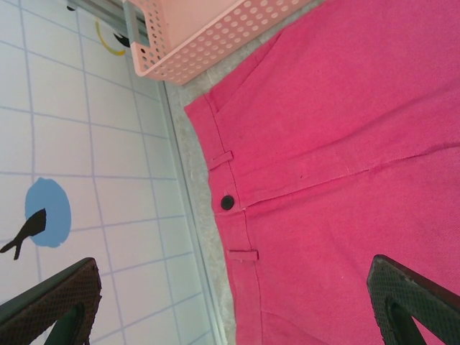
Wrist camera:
To grasp the long pants at pixel (345, 143), the jaws have to slide right.
Moving straight along its axis, the tool tip reaches the level of the long pants at pixel (345, 143) after 0.243m.
